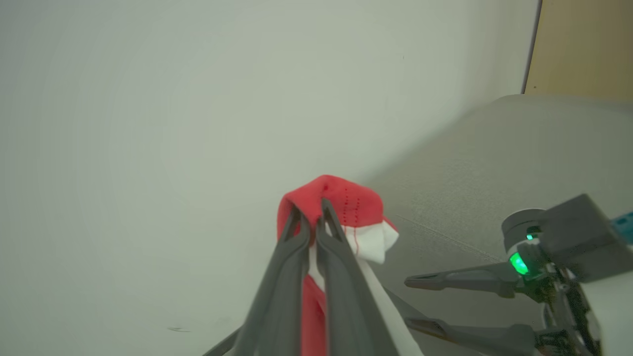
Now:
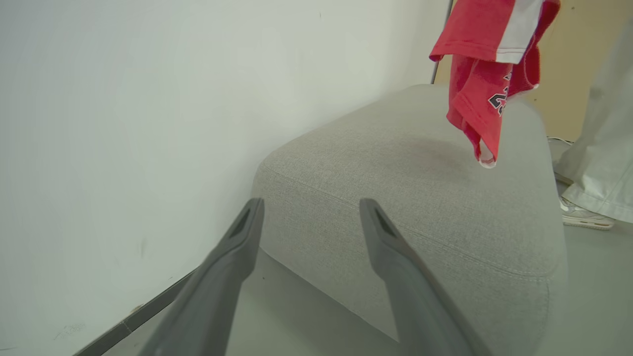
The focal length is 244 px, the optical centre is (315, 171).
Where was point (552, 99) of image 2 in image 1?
out of view
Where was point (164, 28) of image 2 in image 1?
[288, 104]
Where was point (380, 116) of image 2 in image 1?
[466, 144]
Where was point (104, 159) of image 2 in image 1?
[252, 201]
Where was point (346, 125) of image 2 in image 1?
[432, 157]
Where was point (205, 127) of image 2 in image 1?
[313, 169]
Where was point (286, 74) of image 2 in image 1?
[372, 115]
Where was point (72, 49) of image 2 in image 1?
[237, 131]
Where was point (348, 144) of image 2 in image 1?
[437, 178]
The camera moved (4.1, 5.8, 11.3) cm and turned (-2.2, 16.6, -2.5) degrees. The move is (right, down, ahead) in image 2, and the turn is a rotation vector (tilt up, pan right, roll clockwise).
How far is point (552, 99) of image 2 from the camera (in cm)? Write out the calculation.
Match in image 1: out of view, so can't triangulate
Estimated depth ≈ 130.1 cm
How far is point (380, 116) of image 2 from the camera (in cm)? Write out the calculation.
Match in image 1: (466, 144)
Lens distortion: small
Corrected for the turn = (466, 144) rotated by (2.2, -16.6, 2.5) degrees = (383, 143)
Shift in y = 143 − 116 = 27 px
Pixels from centre = 143 − 171 = -28 px
Depth = (focal length × move down − pixels from centre × move ahead) / shift = (244 × 5.8 − (-28) × 11.3) / 27 = (1415.2 − (-316.4)) / 27 = 1731.6 / 27 = 64.1 cm
